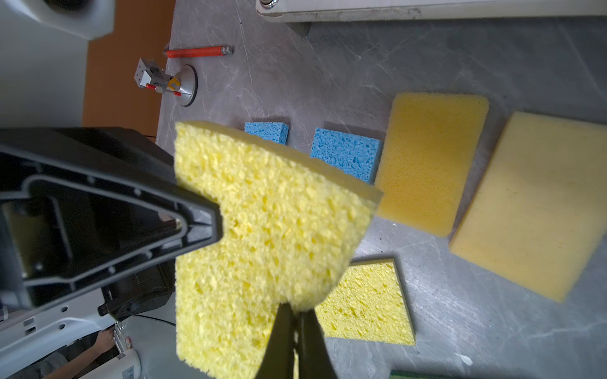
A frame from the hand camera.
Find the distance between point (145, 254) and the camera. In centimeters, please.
8.7

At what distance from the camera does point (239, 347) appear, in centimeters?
9.6

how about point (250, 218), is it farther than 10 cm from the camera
no

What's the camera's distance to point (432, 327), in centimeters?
21.2

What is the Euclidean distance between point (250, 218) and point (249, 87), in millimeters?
302

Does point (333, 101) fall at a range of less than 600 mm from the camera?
yes

